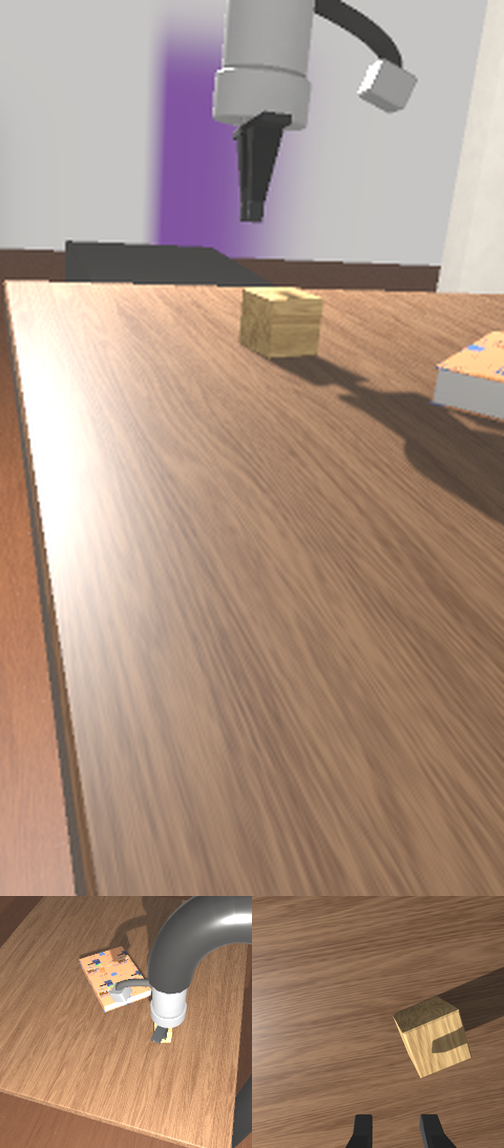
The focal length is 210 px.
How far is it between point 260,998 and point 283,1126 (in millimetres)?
134

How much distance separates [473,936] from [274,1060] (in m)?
0.20

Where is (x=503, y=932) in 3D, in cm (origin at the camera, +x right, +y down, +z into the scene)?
(9.9, -7.1, 16.6)

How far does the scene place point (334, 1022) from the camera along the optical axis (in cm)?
17.6

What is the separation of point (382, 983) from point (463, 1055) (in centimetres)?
8.2

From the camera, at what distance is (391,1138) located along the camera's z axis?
23.1 cm

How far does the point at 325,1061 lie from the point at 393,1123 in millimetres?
103

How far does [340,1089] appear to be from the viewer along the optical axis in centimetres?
20.1

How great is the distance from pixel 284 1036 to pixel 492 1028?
0.617ft

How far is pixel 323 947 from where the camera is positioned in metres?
0.15

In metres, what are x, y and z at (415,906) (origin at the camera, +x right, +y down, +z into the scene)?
(0.027, -0.084, 0.152)

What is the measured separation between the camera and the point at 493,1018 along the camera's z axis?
19.2 cm

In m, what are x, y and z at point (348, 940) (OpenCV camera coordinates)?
(-0.022, -0.061, 0.155)

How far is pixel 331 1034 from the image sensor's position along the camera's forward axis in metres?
0.18

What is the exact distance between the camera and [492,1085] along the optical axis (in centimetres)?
22.0

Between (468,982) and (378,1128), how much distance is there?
173 mm

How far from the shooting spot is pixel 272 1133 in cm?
21.0

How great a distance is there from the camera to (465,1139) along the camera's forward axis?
0.801ft
